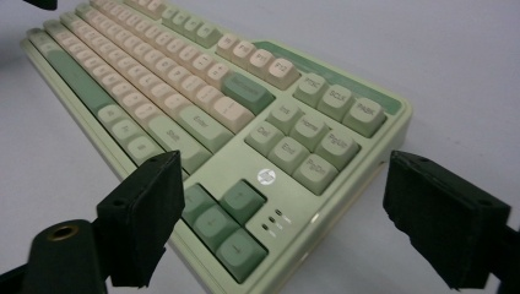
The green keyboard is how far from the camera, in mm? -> In this image, the depth of the green keyboard is roughly 155mm.
